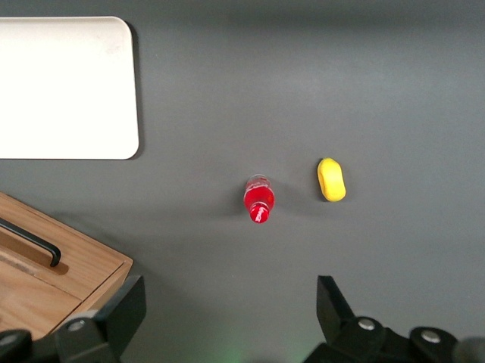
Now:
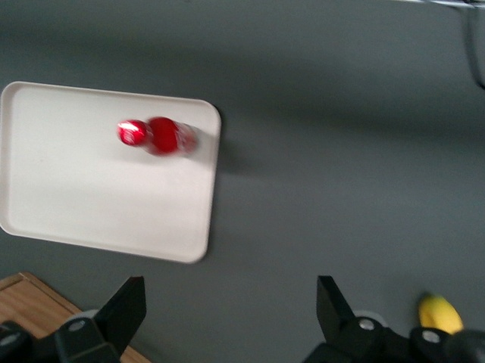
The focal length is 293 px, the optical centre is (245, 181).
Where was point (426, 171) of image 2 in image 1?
[306, 57]
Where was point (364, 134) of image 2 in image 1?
[251, 31]
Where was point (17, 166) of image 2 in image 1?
out of view
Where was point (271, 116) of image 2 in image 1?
[173, 26]
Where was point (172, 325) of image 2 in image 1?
[122, 215]
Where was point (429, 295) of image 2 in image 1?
[321, 161]
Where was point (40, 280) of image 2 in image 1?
[7, 194]
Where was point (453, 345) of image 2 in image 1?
on the gripper
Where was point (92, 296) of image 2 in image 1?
[53, 201]
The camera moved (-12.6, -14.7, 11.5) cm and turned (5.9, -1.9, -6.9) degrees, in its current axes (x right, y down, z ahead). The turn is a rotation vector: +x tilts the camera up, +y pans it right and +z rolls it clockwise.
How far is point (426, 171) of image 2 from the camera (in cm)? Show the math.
Match in image 1: (306, 57)
Lens distortion: small
With the camera's turn undone = (306, 57) rotated by (-5.9, 1.9, 6.9) degrees = (326, 99)
Disparity in x = 326 - 426 = -100 px
Pixels from centre = 326 - 245 = 81 px
Depth = (focal length * move right - pixels from centre * move ahead) / disparity = (293 * (-12.6) - 81 * 11.5) / (-100) = (-3691.8 - 931.5) / (-100) = -4623.3 / (-100) = 46.2 cm
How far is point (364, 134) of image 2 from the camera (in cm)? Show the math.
Match in image 1: (251, 31)
Lens distortion: small
With the camera's turn undone = (251, 31) rotated by (-5.9, 1.9, 6.9) degrees = (276, 69)
Disparity in x = 276 - 364 = -88 px
Pixels from centre = 276 - 245 = 31 px
Depth = (focal length * move right - pixels from centre * move ahead) / disparity = (293 * (-12.6) - 31 * 11.5) / (-88) = (-3691.8 - 356.5) / (-88) = -4048.3 / (-88) = 46.0 cm
